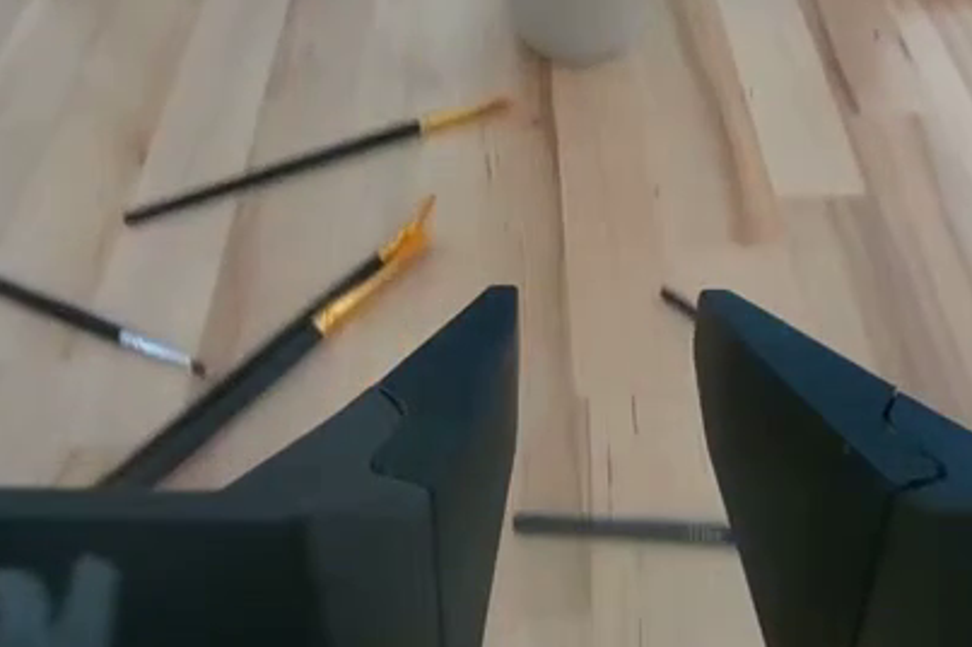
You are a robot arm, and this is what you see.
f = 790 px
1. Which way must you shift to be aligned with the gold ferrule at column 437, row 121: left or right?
Left
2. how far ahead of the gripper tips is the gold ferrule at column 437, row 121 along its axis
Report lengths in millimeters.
~258 mm
